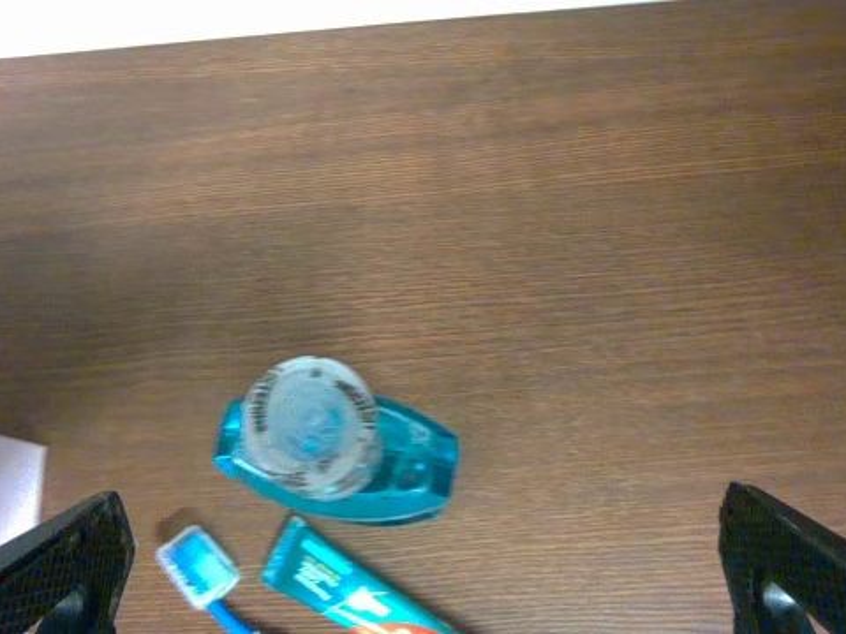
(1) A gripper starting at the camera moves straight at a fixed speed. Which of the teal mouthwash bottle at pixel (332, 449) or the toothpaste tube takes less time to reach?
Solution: The teal mouthwash bottle
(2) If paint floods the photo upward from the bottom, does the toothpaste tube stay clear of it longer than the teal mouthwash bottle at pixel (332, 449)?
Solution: No
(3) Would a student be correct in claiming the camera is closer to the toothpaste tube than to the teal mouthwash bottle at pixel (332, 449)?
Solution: No
